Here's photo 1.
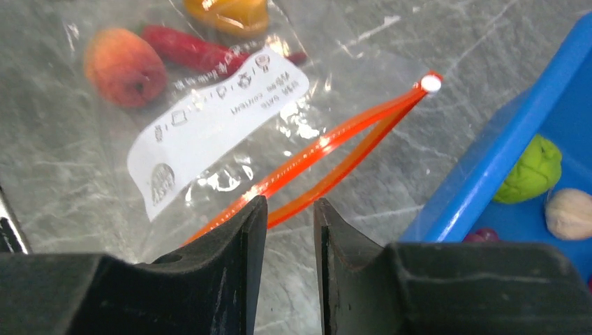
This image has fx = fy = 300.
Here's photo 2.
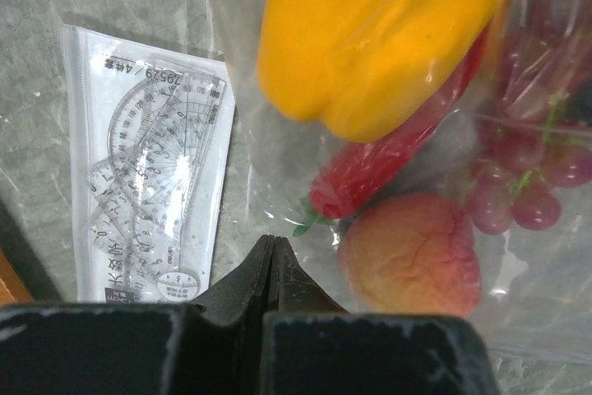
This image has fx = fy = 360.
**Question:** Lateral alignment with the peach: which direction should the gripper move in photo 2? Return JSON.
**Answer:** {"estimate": "right"}

